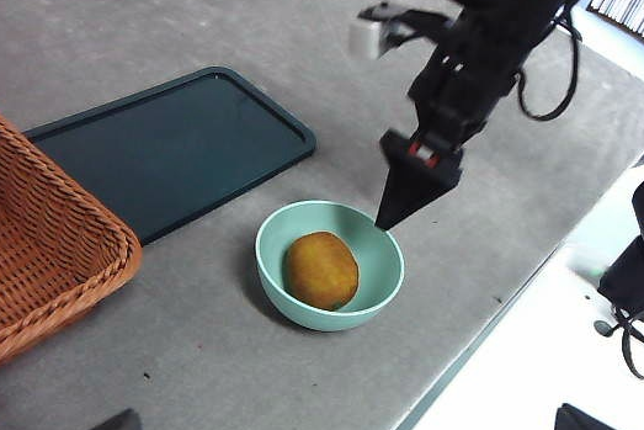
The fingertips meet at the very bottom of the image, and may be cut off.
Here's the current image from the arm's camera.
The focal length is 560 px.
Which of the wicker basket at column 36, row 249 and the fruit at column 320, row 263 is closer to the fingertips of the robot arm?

fruit

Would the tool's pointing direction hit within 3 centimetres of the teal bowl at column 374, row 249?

no

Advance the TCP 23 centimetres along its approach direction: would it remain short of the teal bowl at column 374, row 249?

yes

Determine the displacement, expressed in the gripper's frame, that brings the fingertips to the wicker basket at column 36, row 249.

24.0 centimetres to the left, 5.2 centimetres down and 30.6 centimetres forward

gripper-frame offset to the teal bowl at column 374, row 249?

2.0 centimetres to the right, 6.6 centimetres down and 35.6 centimetres forward

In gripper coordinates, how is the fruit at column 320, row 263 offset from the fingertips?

2.5 centimetres to the left, 6.6 centimetres down and 31.9 centimetres forward

